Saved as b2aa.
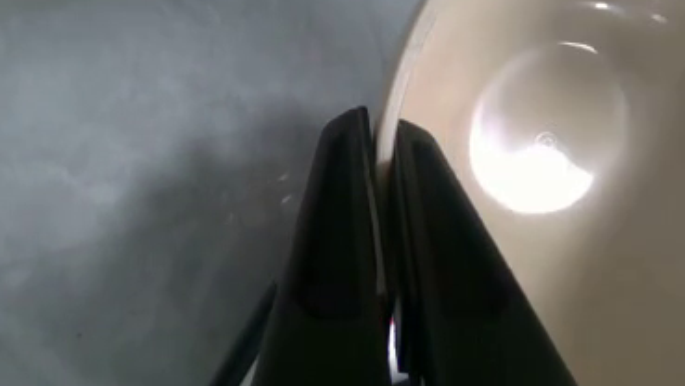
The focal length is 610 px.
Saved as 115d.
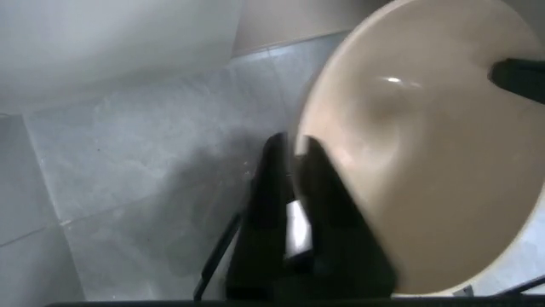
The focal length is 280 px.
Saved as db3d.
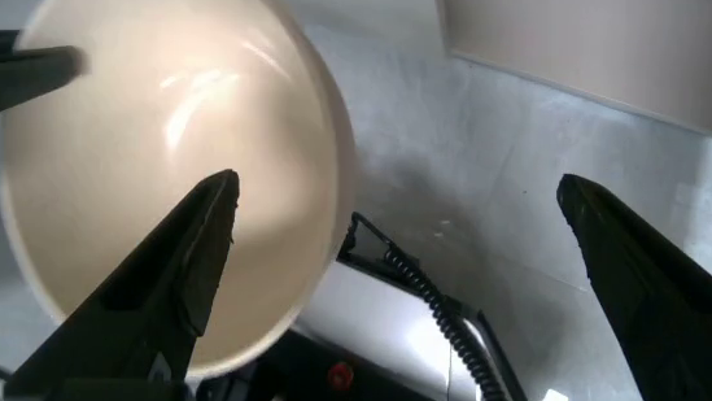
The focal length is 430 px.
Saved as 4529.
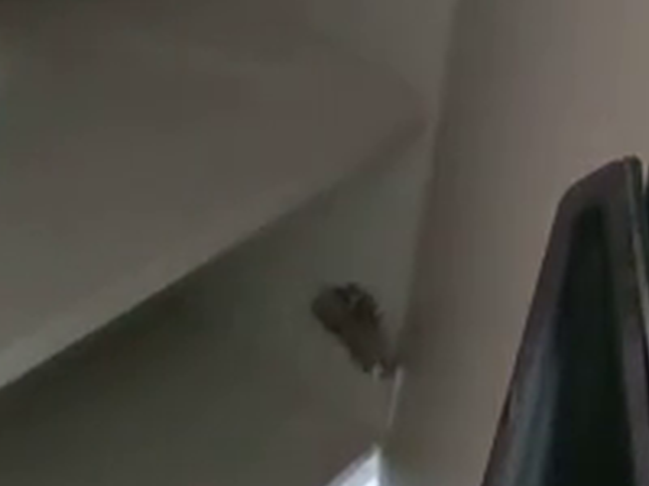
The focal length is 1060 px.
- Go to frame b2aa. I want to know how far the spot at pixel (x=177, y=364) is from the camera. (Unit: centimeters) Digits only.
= 68.7
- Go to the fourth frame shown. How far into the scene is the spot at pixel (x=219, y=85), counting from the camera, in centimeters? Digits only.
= 54.0
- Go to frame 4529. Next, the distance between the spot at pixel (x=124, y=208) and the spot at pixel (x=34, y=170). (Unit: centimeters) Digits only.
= 4.5
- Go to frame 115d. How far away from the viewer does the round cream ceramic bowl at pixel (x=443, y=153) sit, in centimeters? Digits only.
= 16.3
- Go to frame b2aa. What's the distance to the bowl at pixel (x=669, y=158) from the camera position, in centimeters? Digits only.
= 16.7
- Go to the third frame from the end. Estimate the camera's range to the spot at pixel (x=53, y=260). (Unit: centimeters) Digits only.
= 57.1
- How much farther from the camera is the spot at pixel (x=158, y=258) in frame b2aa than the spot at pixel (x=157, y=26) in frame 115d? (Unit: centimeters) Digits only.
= 34.4
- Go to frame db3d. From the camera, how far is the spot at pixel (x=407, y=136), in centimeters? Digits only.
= 69.4
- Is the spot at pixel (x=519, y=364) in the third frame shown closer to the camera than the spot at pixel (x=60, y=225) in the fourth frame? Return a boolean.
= false
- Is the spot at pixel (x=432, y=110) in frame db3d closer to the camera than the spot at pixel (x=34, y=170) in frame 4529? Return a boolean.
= false
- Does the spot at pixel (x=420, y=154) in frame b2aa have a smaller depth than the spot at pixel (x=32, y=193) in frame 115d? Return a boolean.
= true
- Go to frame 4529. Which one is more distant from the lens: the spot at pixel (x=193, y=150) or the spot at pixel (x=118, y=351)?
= spot at pixel (x=118, y=351)
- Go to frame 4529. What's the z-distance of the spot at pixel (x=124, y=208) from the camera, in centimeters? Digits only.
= 47.1
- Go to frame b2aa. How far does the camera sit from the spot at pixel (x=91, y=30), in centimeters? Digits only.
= 60.1
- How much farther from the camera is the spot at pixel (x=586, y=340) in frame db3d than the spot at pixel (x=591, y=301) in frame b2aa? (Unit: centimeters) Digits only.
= 44.9
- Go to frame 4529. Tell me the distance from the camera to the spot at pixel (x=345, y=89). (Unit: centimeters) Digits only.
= 54.3
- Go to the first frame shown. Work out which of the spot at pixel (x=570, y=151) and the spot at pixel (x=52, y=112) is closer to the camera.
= spot at pixel (x=570, y=151)
